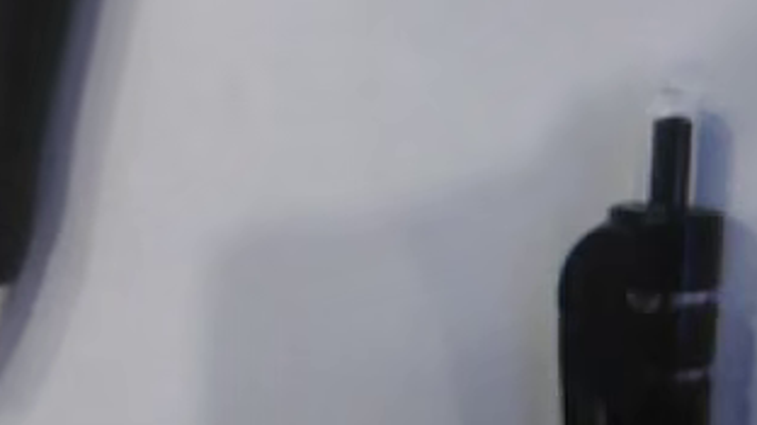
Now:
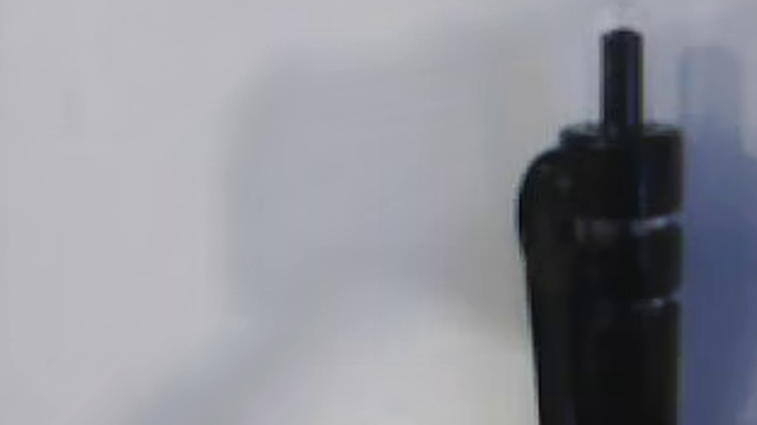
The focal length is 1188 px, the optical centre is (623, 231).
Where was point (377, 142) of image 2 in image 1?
[541, 158]
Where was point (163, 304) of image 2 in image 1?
[305, 317]
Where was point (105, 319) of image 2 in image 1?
[243, 330]
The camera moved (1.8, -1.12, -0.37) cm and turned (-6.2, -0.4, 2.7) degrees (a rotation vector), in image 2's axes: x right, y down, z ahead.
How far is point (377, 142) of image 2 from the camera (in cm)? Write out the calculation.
Same point in image 1: (541, 158)
Lens distortion: small
Corrected for the turn = (541, 158) rotated by (6.2, 0.4, -2.7) degrees = (542, 32)
Shift in x = 542 - 377 = 165 px
Pixels from centre = 542 - 623 = -81 px
Depth = (focal length × move right - pixels from centre × move ahead) / shift = (1188 × 1.8 - (-81) × (-0.37)) / 165 = (2138.4 - 29.97) / 165 = 2108.43 / 165 = 12.8 cm
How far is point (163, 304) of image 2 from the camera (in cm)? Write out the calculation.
Same point in image 1: (305, 317)
Lens distortion: small
Corrected for the turn = (305, 317) rotated by (6.2, 0.4, -2.7) degrees = (316, 203)
Shift in x = 316 - 163 = 153 px
Pixels from centre = 316 - 623 = -307 px
Depth = (focal length × move right - pixels from centre × move ahead) / shift = (1188 × 1.8 - (-307) × (-0.37)) / 153 = (2138.4 - 113.59) / 153 = 2024.81 / 153 = 13.2 cm
